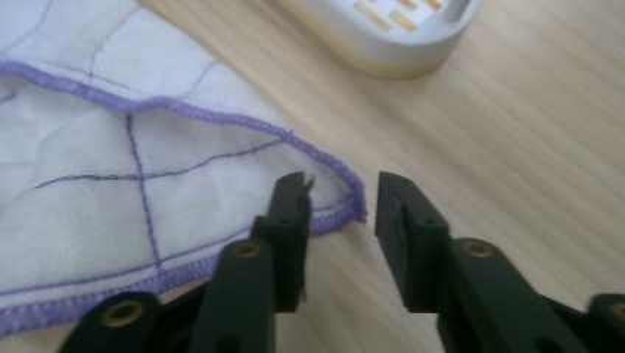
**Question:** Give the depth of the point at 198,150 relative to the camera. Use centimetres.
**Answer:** About 12.8 cm.

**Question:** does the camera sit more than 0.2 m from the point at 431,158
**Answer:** No.

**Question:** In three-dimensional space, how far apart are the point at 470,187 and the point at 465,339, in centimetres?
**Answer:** About 9.1 cm.

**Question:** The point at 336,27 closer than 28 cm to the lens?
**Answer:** Yes.

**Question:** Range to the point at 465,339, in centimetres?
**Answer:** About 6.2 cm.

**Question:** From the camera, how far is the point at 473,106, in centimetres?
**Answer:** About 14.9 cm.

